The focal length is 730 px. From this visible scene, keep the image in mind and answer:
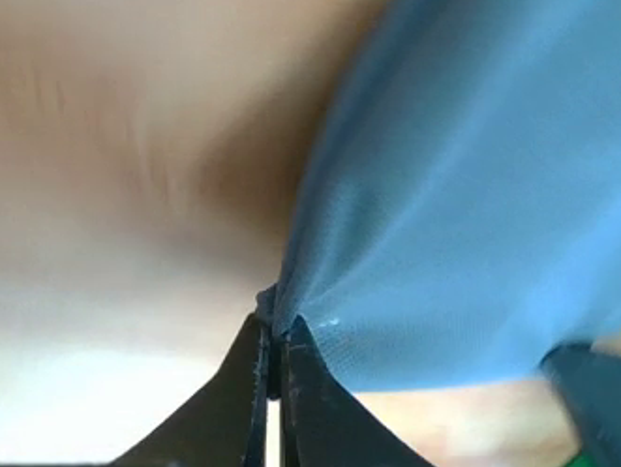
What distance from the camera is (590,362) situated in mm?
307

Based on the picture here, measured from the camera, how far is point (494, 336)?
0.265m

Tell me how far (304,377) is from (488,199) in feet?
0.356

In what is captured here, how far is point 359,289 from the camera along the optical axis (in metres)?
0.188

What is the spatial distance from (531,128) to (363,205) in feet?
0.176

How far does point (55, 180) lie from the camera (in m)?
0.119

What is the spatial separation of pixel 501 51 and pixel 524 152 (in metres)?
0.044

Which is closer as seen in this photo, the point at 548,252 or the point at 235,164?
the point at 235,164

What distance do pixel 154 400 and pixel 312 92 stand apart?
87 mm

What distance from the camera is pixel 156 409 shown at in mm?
182

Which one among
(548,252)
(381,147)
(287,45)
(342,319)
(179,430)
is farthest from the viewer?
(548,252)

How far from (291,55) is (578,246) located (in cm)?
15.9

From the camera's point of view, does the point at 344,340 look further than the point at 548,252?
No

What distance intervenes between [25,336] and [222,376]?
0.172 ft

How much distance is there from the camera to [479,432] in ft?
1.215

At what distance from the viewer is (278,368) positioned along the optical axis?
0.114 m

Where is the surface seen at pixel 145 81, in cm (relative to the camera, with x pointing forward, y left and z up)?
(11.8, 2.7, 2.5)

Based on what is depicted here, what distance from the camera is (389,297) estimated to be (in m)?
0.202

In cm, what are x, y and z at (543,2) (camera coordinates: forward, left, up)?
(15.4, -4.8, 4.8)

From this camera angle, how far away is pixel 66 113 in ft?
0.369

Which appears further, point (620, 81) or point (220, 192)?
point (620, 81)

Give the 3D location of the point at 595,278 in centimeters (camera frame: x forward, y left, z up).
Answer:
(28.7, -11.0, -1.7)

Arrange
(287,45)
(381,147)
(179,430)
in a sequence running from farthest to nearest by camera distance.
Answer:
(381,147) > (287,45) > (179,430)
